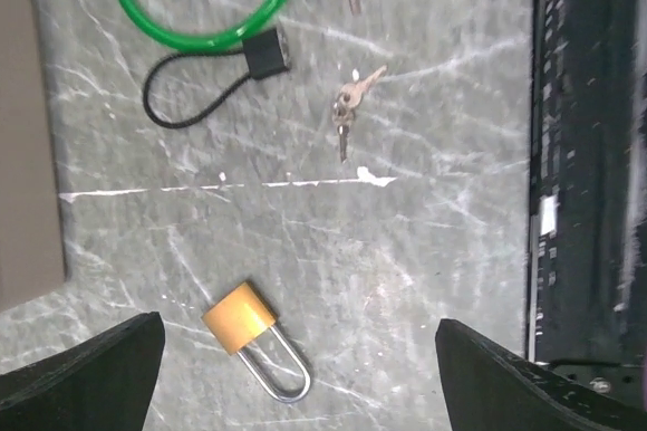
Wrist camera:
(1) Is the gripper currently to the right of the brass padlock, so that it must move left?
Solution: Yes.
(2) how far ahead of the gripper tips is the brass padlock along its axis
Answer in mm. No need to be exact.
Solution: ~155 mm.
